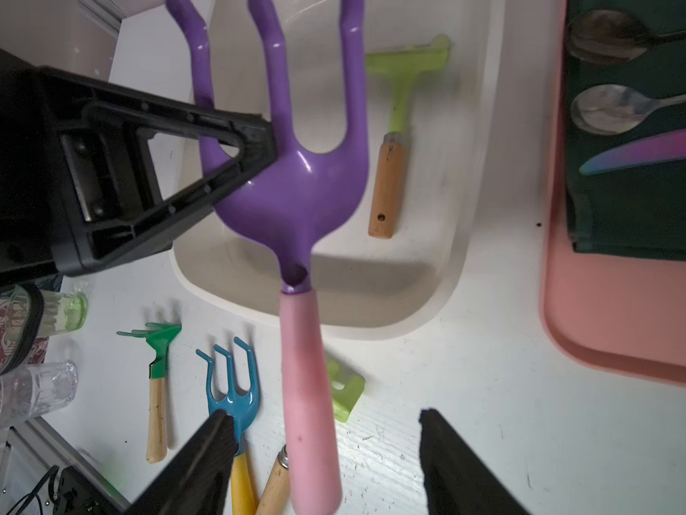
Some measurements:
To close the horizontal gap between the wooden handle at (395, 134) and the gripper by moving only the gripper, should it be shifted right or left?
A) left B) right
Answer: B
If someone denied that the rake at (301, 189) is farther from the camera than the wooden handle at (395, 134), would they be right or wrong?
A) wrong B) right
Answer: B
